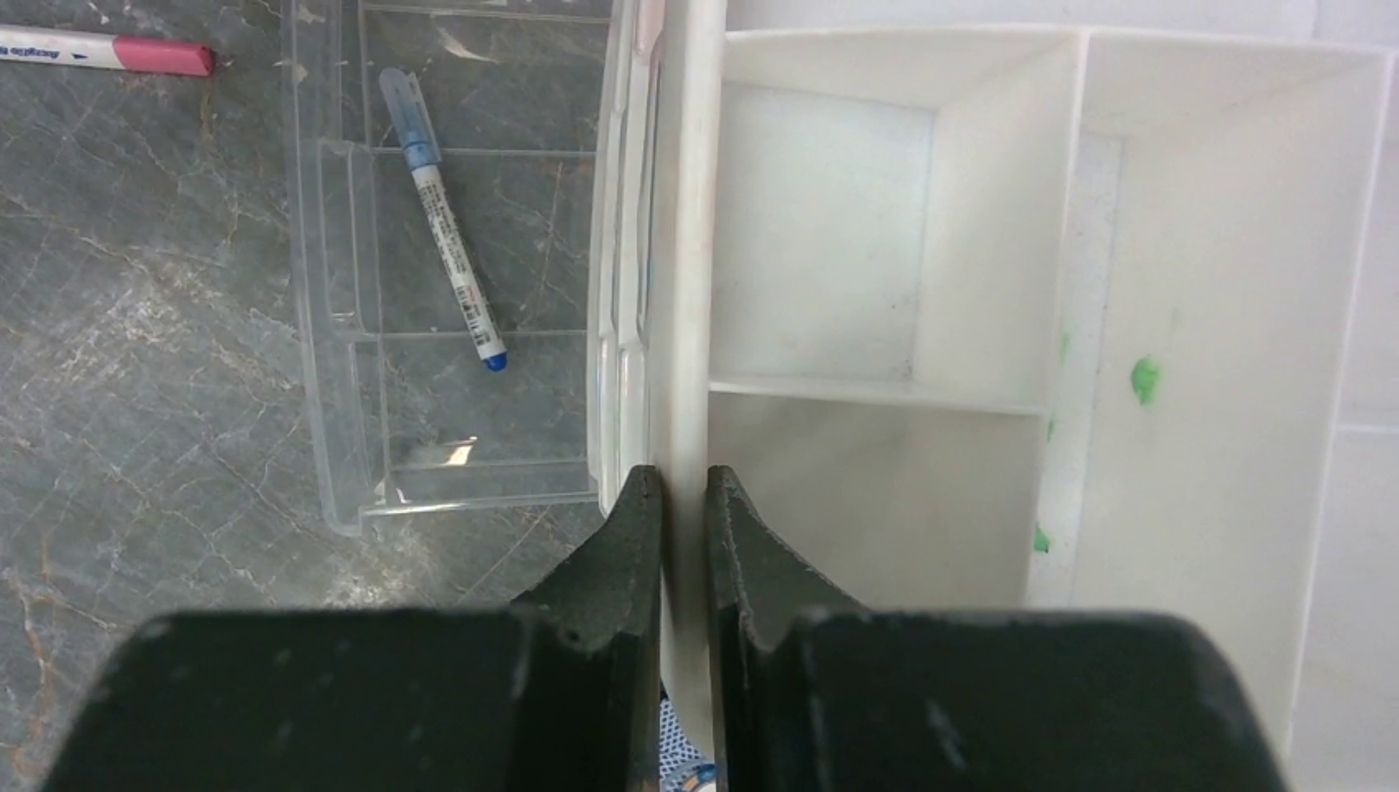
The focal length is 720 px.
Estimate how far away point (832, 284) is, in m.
0.24
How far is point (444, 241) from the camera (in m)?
0.32
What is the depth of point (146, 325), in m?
0.30
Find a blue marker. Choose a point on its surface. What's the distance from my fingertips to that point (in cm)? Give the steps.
Where the fingertips would meet: at (688, 479), depth ≈ 15.0 cm
Blue marker: at (400, 83), depth ≈ 31.8 cm
Ahead = object depth - fingertip depth = 31.8 - 15.0 = 16.8 cm
Right of the fingertips ≈ -13.1 cm
Down from the fingertips ≈ -15.8 cm
Straight-line distance = sqrt(ahead^2 + right^2 + down^2) = sqrt(16.8^2 + (-13.1)^2 + (-15.8)^2) = 26.5 cm
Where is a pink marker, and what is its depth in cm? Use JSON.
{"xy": [114, 48], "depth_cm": 28.6}
